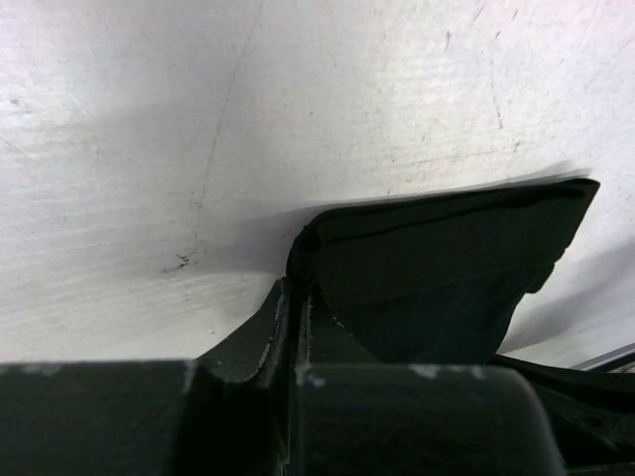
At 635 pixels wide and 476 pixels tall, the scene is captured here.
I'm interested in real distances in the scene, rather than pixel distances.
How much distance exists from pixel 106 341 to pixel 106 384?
0.14 metres

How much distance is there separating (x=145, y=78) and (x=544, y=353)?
1.341 feet

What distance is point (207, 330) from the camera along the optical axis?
168 millimetres

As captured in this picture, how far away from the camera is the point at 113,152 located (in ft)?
0.34

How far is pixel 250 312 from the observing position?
170 millimetres

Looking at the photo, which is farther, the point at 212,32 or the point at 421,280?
the point at 421,280

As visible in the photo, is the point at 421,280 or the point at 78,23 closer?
the point at 78,23

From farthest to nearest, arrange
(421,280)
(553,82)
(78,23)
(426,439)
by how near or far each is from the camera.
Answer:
(421,280)
(553,82)
(78,23)
(426,439)

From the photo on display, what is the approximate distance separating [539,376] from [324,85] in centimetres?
27.9

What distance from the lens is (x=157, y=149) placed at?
10.7cm

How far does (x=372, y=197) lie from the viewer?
14.9cm

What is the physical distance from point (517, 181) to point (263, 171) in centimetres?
11.9

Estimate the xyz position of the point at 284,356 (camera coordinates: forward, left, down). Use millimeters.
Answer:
(83, 7, 24)

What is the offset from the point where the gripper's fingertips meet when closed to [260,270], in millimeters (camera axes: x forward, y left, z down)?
(5, 17, -6)

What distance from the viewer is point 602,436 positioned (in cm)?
23.8

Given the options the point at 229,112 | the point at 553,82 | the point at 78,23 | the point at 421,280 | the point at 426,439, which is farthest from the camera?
the point at 421,280

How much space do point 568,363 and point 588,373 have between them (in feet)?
0.59

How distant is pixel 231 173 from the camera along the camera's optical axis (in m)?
0.12

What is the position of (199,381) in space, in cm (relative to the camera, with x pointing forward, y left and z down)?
(3.6, 1.1, 1.3)

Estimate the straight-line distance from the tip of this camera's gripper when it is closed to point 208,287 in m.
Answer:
0.04

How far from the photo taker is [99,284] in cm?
13.1

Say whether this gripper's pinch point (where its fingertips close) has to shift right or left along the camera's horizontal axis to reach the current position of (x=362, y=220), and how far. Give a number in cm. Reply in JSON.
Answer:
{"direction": "right", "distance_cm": 2.3}

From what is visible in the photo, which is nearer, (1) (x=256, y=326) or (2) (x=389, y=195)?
(1) (x=256, y=326)

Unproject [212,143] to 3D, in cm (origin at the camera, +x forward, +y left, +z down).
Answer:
(11.2, 2.9, -2.8)

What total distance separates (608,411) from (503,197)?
0.18m

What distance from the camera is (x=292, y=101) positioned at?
11.2 cm

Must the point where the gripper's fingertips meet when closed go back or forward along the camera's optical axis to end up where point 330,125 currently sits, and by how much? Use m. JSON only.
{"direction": "back", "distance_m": 0.028}
